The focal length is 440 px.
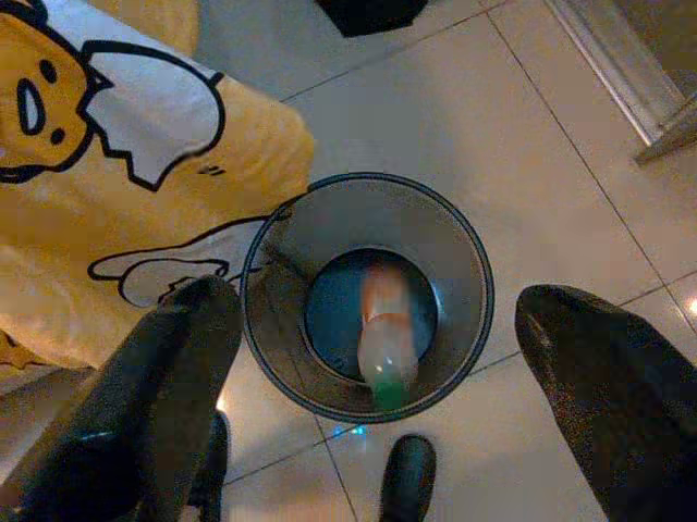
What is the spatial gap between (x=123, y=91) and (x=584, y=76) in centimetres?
74.1

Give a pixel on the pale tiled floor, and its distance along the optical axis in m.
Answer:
[522, 129], 0.735 m

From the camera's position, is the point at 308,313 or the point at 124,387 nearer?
the point at 124,387

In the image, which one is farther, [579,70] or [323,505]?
[579,70]

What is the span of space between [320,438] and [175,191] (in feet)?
1.415

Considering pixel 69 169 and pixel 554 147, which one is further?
pixel 554 147

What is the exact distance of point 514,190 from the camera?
28.19 inches

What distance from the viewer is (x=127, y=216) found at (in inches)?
13.04

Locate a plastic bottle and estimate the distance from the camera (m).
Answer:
(381, 343), 0.518 m

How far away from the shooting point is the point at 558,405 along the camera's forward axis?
0.087 m

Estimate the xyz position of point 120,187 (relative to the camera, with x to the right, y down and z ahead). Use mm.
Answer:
(-163, -51, 316)

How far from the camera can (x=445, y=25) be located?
0.785m

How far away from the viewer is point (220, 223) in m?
0.409

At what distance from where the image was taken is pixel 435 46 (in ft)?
2.565

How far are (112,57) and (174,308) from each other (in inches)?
9.62

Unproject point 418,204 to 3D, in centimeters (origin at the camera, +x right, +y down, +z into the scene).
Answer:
(7.9, -6.0, 50.1)

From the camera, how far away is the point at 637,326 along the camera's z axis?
7.2cm

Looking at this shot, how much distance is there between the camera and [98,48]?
0.252m

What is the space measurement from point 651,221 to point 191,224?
2.203 ft

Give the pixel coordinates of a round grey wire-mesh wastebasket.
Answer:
(368, 287)
